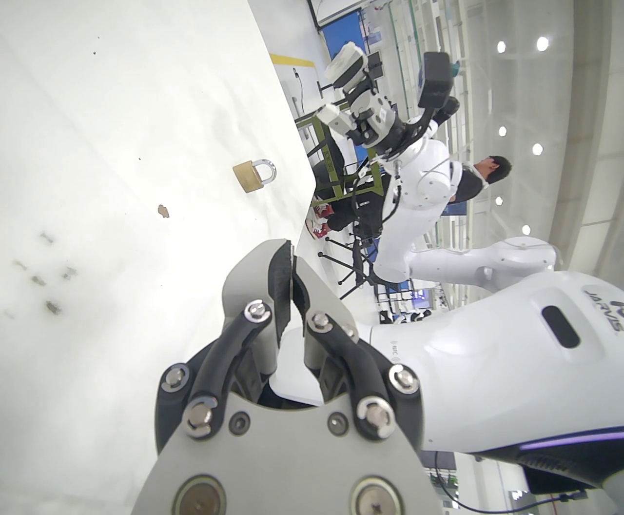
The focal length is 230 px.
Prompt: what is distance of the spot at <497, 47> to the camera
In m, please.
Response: Roughly 3.490 m.

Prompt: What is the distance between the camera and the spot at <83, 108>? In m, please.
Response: Roughly 0.175 m.

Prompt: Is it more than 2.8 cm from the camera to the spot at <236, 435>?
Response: Yes.

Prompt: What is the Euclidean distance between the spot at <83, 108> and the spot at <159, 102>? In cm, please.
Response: Roughly 9.3 cm.

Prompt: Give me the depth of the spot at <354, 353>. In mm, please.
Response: Roughly 77 mm.

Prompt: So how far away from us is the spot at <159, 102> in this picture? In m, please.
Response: Roughly 0.249 m.

